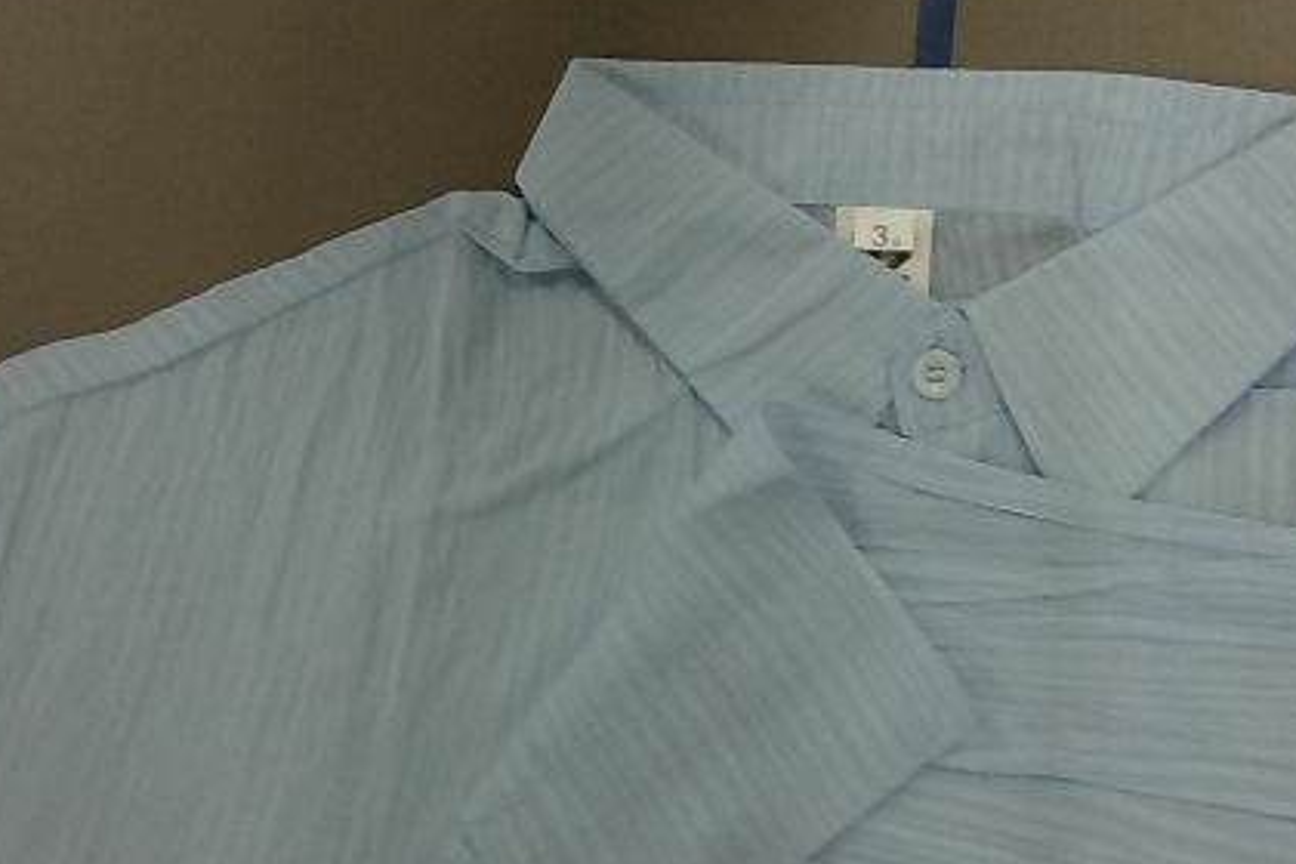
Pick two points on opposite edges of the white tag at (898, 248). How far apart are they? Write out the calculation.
True span ≈ 2.0 cm
Endpoints: (854, 246), (931, 251)
Span in pixels = sqrt((931 - 854)^2 + (251 - 246)^2) = 77 px
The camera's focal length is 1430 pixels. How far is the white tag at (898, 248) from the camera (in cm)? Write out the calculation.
Depth = focal length * true span / span in pixels = 1430 * 2.0 / 77 = 37.1 cm
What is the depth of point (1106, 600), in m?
0.334
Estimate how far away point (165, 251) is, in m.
0.389
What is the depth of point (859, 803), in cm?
32.6
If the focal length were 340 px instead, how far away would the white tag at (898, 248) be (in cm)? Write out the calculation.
Depth = focal length * true span / span in pixels = 340 * 2.0 / 77 = 8.8 cm
